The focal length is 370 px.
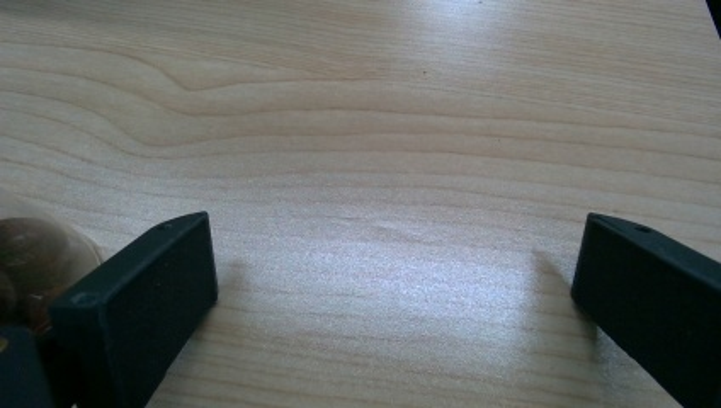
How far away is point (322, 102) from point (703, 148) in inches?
4.90

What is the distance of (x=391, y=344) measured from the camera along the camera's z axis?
9.2 cm

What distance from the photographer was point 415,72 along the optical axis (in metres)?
0.13

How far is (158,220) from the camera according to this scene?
0.11 m

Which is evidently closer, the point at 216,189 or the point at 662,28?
the point at 216,189

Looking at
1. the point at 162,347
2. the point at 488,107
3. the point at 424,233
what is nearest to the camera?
the point at 162,347

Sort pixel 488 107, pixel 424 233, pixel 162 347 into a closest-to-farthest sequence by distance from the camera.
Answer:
1. pixel 162 347
2. pixel 424 233
3. pixel 488 107

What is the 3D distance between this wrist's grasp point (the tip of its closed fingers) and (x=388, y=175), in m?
0.01

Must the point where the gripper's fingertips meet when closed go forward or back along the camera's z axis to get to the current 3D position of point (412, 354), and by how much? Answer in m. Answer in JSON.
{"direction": "back", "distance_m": 0.022}

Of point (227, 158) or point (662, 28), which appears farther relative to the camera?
point (662, 28)

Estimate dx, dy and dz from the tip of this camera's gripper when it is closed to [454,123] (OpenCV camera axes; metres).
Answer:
(0.023, -0.033, 0.010)

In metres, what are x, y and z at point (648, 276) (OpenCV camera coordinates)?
(0.053, 0.013, 0.067)

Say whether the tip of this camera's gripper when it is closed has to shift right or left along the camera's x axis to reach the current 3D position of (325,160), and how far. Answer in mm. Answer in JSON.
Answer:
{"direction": "left", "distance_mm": 19}

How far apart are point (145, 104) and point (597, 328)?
153 millimetres

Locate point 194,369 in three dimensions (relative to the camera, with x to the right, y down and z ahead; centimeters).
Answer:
(-4.0, 4.0, 8.9)

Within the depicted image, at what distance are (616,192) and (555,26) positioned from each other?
0.07m

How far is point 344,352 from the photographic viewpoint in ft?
0.30

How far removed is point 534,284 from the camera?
0.10 m

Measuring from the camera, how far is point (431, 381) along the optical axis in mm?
88

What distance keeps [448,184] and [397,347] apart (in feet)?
0.16

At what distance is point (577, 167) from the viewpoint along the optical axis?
115 mm

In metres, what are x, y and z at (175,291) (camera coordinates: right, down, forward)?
(-0.035, 0.017, 0.069)

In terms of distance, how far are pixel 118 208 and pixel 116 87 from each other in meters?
0.05

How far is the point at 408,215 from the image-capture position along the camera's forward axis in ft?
0.35

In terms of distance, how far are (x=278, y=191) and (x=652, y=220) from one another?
110mm

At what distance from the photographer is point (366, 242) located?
10.4cm
